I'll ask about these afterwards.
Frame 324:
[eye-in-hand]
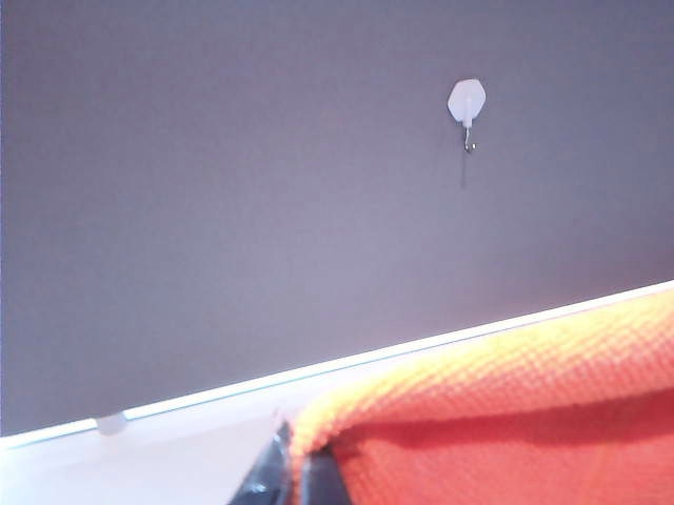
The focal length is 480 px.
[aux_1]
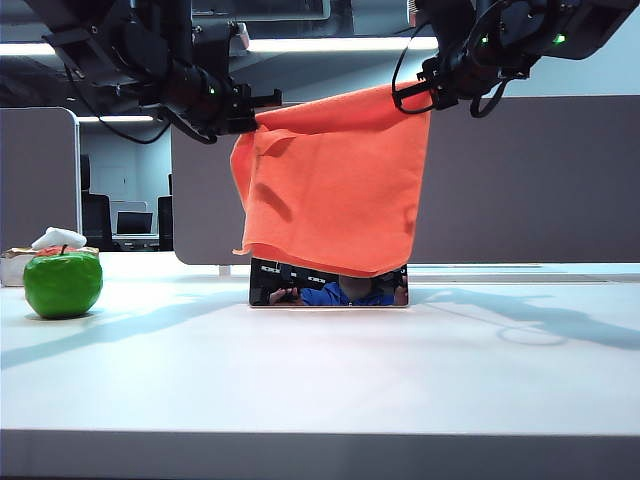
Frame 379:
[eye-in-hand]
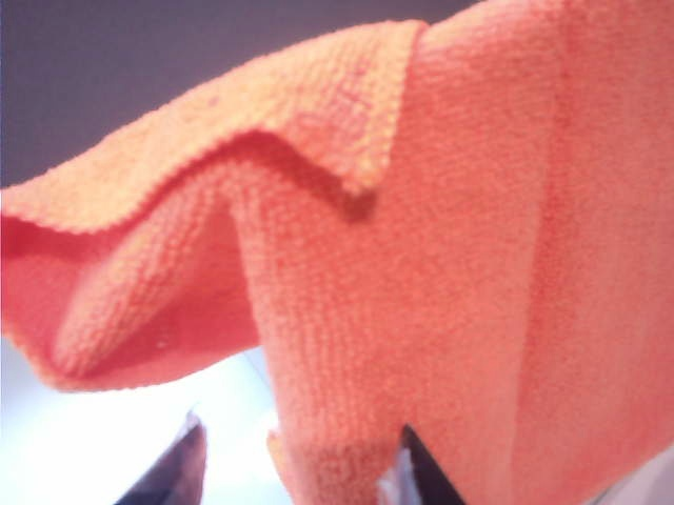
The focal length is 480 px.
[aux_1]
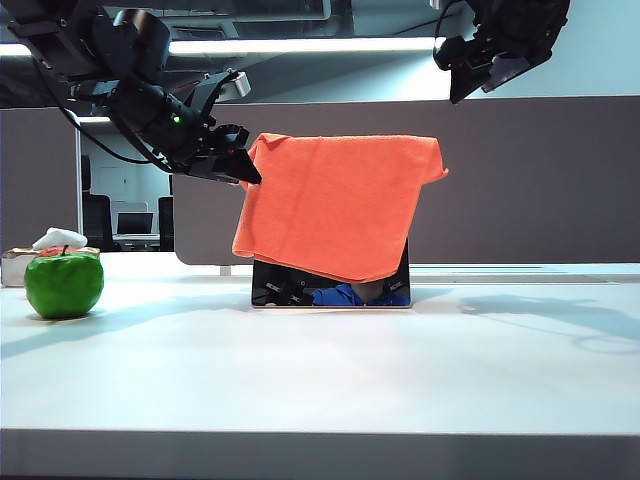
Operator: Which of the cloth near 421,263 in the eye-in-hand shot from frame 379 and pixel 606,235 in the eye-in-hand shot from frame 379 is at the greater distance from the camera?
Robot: pixel 606,235 in the eye-in-hand shot from frame 379
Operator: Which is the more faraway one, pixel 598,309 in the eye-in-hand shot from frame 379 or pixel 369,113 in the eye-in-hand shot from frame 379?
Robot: pixel 598,309 in the eye-in-hand shot from frame 379
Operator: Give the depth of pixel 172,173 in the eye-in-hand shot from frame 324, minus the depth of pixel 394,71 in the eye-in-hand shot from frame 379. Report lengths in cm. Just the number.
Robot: 23.8
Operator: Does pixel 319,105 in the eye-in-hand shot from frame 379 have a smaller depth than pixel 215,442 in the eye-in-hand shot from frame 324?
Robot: Yes.
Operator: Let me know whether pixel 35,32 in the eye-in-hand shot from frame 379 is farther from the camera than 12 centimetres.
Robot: Yes.
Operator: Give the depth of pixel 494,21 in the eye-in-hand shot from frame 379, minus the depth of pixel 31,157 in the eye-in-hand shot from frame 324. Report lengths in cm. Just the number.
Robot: -19.9
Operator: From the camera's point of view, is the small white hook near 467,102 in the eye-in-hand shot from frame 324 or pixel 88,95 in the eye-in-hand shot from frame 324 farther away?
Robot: small white hook near 467,102 in the eye-in-hand shot from frame 324
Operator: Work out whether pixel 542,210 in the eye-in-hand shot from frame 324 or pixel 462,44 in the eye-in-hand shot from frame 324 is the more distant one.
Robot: pixel 542,210 in the eye-in-hand shot from frame 324
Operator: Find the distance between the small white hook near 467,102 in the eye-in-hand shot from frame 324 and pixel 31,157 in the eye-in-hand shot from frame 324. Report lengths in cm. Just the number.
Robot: 29.7
